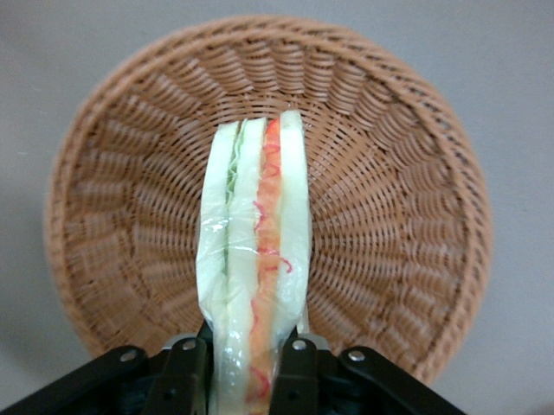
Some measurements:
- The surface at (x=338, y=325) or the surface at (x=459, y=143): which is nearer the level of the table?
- Of the surface at (x=338, y=325) and the surface at (x=459, y=143), the surface at (x=338, y=325) is lower.
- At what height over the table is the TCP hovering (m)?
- The fingertips are 0.117 m off the table.
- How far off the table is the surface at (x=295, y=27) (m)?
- The surface at (x=295, y=27) is 0.056 m above the table.
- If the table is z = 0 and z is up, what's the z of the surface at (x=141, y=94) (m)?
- Measured up from the table, the surface at (x=141, y=94) is at 0.047 m.
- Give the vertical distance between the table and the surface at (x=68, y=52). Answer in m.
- Measured up from the table, the surface at (x=68, y=52) is at 0.000 m.
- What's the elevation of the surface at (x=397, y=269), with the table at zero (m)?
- Measured up from the table, the surface at (x=397, y=269) is at 0.016 m.
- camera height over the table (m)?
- The camera is 0.266 m above the table.
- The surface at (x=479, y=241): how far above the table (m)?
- The surface at (x=479, y=241) is 0.059 m above the table.
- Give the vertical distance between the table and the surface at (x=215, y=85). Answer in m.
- Relative to the table, the height of the surface at (x=215, y=85) is 0.027 m.
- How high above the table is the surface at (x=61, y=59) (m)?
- Relative to the table, the height of the surface at (x=61, y=59) is 0.000 m.
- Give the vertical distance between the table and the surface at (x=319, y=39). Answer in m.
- The surface at (x=319, y=39) is 0.057 m above the table.
